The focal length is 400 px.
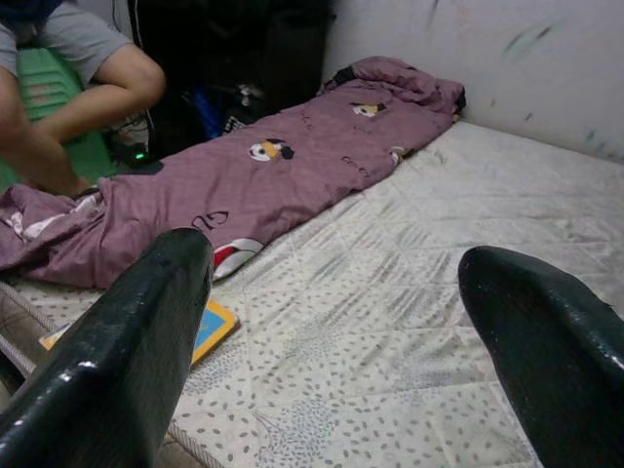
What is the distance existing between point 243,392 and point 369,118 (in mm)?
942

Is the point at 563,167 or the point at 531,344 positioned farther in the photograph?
the point at 563,167

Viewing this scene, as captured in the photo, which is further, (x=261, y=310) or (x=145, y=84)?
(x=145, y=84)

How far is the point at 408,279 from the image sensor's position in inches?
25.74

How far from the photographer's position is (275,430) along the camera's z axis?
0.433 meters

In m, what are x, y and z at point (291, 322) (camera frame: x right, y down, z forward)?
(-0.032, 0.125, 0.560)

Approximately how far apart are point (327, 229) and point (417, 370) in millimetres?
325

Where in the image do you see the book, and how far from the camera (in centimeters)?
(210,326), 53.0 centimeters

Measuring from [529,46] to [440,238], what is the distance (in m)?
0.818

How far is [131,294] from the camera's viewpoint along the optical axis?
67mm

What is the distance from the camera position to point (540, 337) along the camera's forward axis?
2.79 inches

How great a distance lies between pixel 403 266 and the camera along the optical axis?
0.682m

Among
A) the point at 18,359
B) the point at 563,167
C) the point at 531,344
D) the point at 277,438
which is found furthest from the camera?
the point at 563,167

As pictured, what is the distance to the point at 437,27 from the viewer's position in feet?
4.229

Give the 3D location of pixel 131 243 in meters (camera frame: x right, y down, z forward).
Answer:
(-0.269, 0.013, 0.582)

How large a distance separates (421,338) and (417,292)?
9.7 centimetres

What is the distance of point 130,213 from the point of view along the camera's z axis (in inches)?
24.09

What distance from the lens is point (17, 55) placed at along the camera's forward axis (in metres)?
1.023
